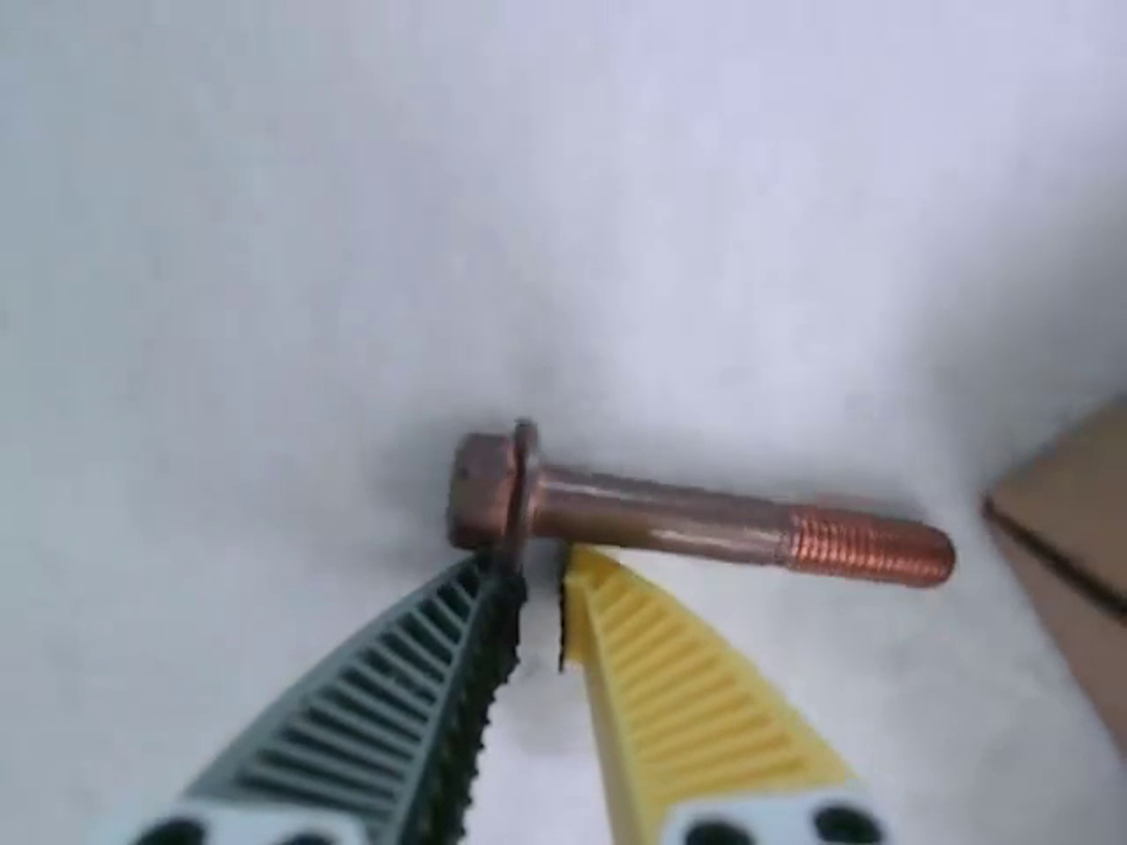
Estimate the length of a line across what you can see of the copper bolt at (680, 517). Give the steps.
True size ≈ 8.6 cm
Edge pixels: (453, 477), (952, 566)
Size in the image = √((952 − 453)² + (566 − 477)²) = 507 px
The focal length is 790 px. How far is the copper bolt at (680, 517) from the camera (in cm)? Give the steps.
Distance from the camera = focal length × true size / size in the image = 790 × 8.6 / 507 = 13.4 cm
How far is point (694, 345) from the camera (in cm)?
13.5
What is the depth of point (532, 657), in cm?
14.5
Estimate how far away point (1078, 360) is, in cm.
13.7
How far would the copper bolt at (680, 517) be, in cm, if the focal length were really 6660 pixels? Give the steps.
Distance from the camera = focal length × true size / size in the image = 6660 × 8.6 / 507 = 113.0 cm
